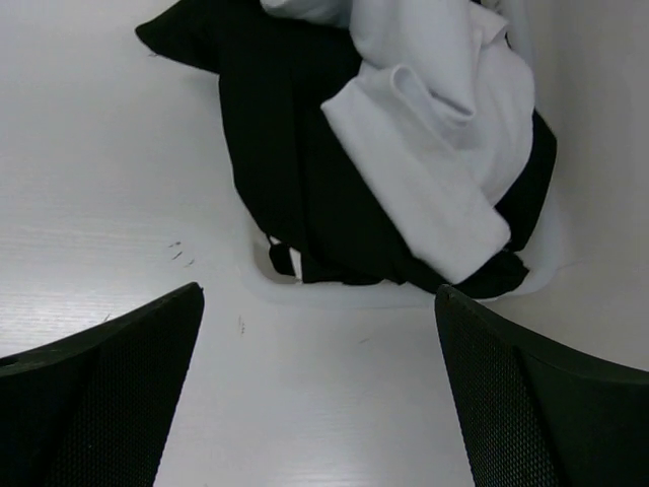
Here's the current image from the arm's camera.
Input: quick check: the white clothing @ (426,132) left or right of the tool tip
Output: right
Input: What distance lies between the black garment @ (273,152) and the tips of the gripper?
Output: 125 mm
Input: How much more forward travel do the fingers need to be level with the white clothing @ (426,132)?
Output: 125 mm
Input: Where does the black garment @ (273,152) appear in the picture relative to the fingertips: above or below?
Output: above
